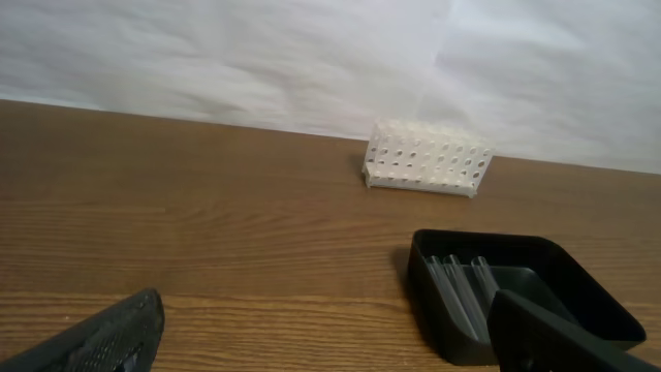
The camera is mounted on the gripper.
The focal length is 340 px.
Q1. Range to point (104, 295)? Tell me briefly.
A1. Approximately 27.8 centimetres.

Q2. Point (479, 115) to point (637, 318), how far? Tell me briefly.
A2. Around 41.2 centimetres, point to point.

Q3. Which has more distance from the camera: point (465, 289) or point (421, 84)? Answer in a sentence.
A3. The more distant is point (421, 84).

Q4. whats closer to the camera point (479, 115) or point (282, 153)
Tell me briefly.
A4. Looks like point (282, 153).

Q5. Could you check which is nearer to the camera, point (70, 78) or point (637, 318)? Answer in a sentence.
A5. Point (637, 318) is closer to the camera.

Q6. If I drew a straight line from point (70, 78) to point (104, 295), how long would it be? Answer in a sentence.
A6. The distance is about 45.2 centimetres.

